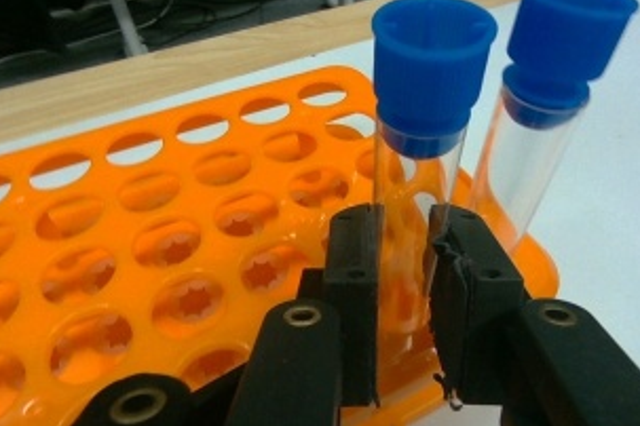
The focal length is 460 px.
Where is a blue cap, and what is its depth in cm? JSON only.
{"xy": [575, 11], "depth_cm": 6.2}
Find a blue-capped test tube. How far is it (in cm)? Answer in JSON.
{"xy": [436, 30], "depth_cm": 6.0}
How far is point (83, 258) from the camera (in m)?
0.12
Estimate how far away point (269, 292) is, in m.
0.11
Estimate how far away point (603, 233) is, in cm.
18.9
